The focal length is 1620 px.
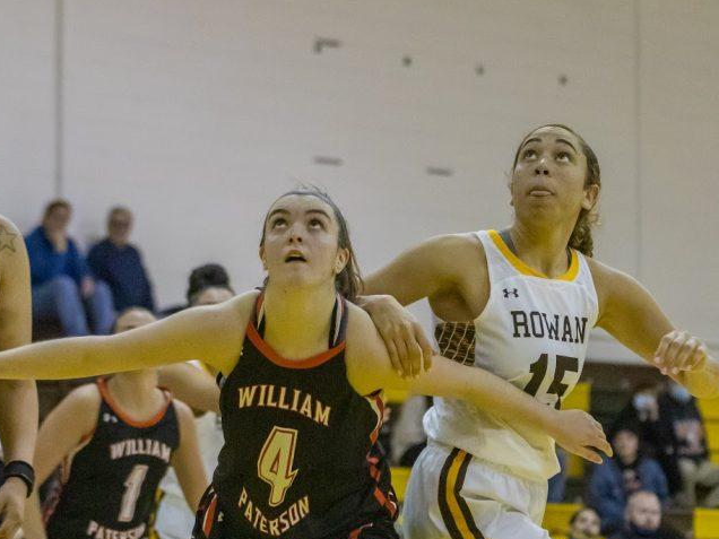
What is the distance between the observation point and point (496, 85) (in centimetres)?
1643

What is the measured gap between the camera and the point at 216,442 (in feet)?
26.6

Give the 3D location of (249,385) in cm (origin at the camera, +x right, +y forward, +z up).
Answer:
(-30, 447, -32)

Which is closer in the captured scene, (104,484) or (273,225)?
(273,225)

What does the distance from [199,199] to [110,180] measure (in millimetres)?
869

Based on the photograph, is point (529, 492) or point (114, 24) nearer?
point (529, 492)

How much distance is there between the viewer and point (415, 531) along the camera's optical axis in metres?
4.79

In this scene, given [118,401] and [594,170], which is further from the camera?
[118,401]

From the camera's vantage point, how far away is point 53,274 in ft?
45.1

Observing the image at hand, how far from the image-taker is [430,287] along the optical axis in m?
5.03

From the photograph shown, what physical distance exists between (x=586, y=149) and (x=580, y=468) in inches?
403

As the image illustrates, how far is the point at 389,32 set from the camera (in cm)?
1594

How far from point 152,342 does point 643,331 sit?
168cm

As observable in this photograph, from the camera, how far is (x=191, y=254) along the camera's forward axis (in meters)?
14.9

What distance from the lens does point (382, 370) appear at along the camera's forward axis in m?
4.42

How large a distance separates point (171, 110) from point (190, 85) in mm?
306

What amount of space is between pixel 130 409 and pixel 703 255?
12.0 metres

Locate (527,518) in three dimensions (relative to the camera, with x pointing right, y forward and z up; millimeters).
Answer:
(496, 4756, -735)

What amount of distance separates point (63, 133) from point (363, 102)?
9.81ft

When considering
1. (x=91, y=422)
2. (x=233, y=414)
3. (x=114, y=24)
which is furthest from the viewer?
(x=114, y=24)

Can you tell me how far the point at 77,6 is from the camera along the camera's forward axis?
14.5 meters

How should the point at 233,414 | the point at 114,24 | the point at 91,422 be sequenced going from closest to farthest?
the point at 233,414, the point at 91,422, the point at 114,24

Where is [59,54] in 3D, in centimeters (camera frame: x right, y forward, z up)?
(-262, 1440, 188)
